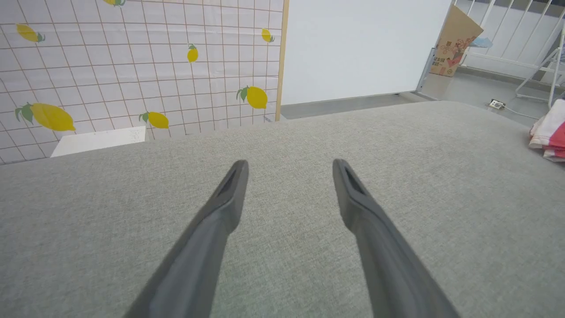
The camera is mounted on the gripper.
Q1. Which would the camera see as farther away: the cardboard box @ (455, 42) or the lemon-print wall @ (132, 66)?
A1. The cardboard box.

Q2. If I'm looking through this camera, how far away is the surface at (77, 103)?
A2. 57 cm.

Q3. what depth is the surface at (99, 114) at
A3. 61 cm.

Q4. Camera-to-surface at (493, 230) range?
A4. 17 cm.

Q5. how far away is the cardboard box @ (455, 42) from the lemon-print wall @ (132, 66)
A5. 272 cm.

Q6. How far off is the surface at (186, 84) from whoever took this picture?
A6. 67 cm.

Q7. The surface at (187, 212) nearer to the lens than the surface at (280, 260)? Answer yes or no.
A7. No.

